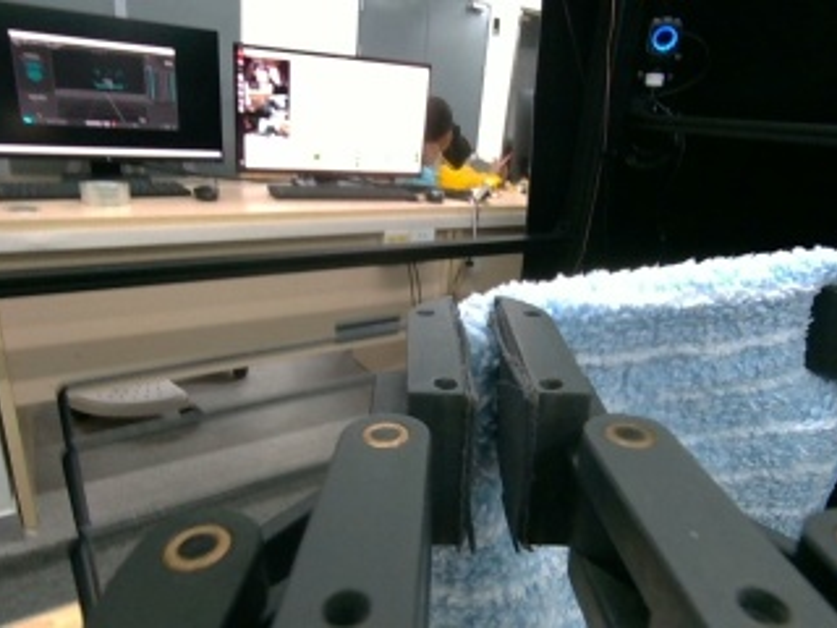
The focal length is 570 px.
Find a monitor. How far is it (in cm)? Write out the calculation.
Pixel: (328, 108)
Opposite edges: (236, 106), (423, 125)
Size in the image = sqrt((423 - 236)^2 + (125 - 106)^2) = 188 px
True size ≈ 59.0 cm
Distance from the camera = focal length * true size / size in the image = 570 * 59.0 / 188 = 178.9 cm
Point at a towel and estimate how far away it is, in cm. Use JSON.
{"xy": [683, 333], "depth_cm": 13.6}
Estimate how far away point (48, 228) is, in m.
1.130
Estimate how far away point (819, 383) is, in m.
0.156
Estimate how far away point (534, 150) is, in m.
1.412
